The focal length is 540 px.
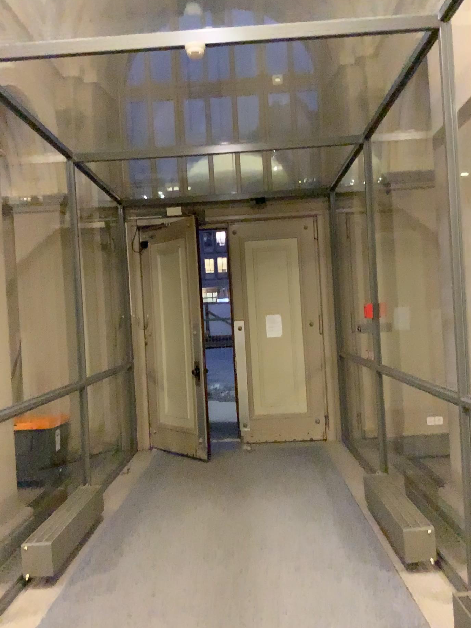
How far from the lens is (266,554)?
11.9 feet

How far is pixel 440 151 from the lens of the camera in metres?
2.99

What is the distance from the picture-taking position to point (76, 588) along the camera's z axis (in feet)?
10.9

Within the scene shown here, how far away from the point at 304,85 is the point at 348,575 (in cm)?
329

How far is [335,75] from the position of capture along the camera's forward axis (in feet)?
12.3

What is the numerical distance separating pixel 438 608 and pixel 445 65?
2.95 meters

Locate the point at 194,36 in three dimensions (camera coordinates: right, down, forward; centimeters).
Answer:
(-23, -153, 300)

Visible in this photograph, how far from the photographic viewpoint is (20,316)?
454 cm

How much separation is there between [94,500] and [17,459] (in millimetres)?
990

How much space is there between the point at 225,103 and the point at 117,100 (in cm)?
82

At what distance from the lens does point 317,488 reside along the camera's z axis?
492 cm

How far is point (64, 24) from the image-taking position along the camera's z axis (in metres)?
2.97

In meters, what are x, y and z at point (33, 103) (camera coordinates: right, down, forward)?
(-1.42, -1.48, 3.83)

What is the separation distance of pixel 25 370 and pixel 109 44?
2.77 metres

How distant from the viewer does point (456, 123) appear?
3025mm

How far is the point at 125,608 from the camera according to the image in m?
3.06

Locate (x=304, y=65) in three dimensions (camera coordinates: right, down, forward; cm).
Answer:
(46, -164, 358)

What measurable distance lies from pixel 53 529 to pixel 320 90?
11.8ft
